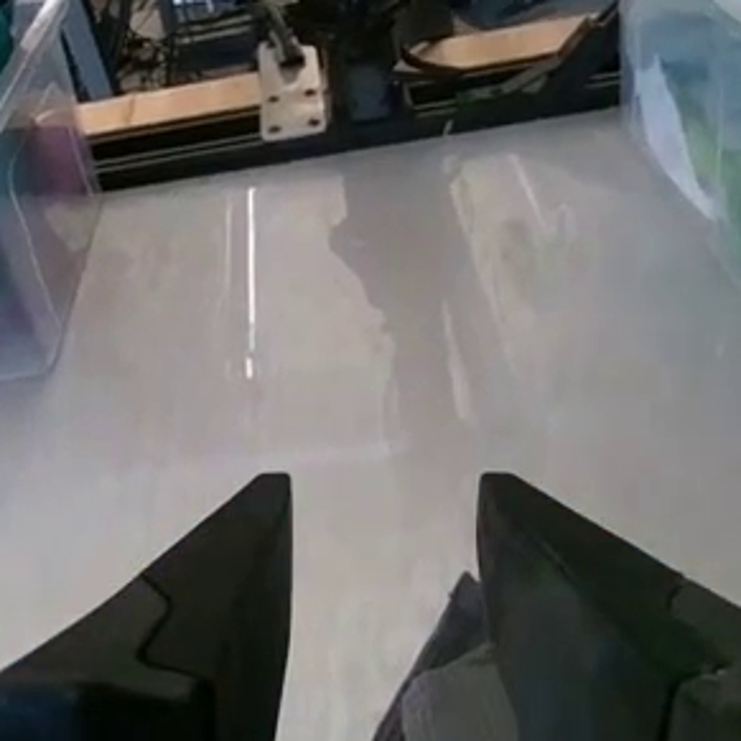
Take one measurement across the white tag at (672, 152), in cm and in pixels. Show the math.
Real size ≈ 9.1 cm
Edges: (642, 69), (689, 199)
Size in the image = √((689 − 642)² + (199 − 69)²) = 138 px
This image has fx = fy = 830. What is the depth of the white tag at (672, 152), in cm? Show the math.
Distance = focal length × real size ÷ size in the image = 830 × 9.1 ÷ 138 = 54.7 cm
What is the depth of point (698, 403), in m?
0.40
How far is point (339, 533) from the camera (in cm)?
37.6
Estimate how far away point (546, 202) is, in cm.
54.6
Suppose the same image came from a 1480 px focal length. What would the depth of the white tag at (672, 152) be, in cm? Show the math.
Distance = focal length × real size ÷ size in the image = 1480 × 9.1 ÷ 138 = 97.6 cm
